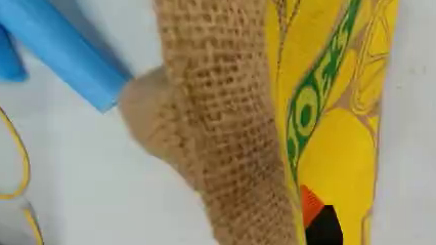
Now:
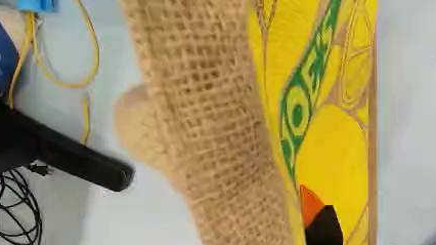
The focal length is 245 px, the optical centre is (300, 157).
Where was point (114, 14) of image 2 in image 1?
[28, 100]
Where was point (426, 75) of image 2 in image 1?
out of view
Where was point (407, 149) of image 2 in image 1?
out of view
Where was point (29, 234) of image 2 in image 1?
out of view
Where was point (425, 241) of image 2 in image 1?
out of view
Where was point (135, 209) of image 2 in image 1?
out of view
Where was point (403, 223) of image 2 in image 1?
out of view
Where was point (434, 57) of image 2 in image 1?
out of view
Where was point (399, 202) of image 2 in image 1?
out of view
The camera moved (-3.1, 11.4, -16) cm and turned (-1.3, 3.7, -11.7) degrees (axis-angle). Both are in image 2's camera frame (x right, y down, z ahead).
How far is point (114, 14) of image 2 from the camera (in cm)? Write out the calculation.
In image 1: (28, 100)
Lens distortion: too large to triangulate
Depth by eye ≈ 49.8 cm
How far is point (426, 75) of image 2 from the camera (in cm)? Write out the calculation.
In image 1: out of view, so can't triangulate
Depth by eye ≈ 49.2 cm
